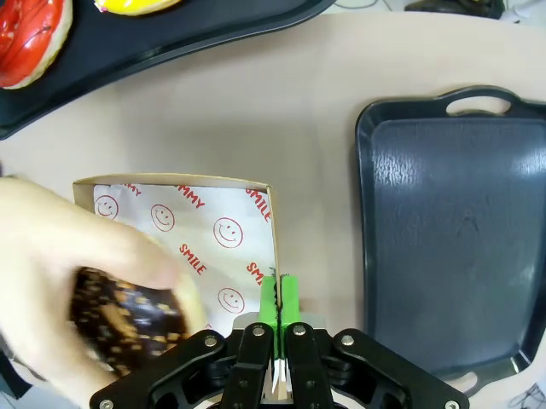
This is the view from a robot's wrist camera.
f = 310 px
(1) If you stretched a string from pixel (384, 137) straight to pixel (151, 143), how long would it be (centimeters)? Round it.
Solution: roughly 25 centimeters
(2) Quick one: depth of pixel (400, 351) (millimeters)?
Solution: Roughly 353 millimeters.
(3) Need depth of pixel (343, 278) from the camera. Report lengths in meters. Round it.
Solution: The camera is 0.34 meters from pixel (343, 278).
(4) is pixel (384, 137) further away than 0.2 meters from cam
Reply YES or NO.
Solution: YES
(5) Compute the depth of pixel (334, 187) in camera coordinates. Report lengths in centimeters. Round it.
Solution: 32 centimeters.
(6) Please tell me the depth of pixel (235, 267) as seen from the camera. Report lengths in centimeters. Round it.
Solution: It's about 15 centimeters away.
